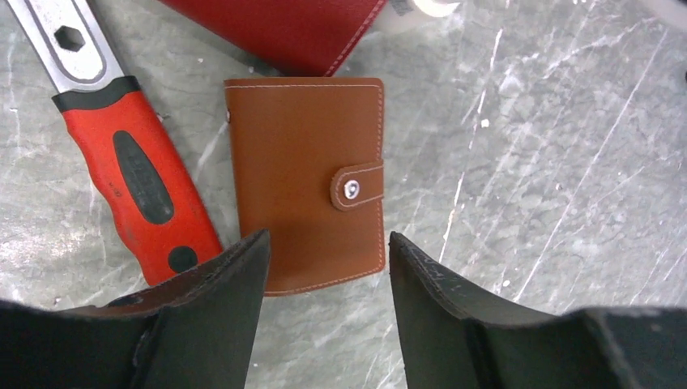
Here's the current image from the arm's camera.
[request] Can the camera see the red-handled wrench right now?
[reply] Yes.
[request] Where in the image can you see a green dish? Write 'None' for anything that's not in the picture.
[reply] None
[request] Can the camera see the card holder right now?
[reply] Yes.
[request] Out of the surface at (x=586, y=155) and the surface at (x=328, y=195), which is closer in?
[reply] The surface at (x=328, y=195).
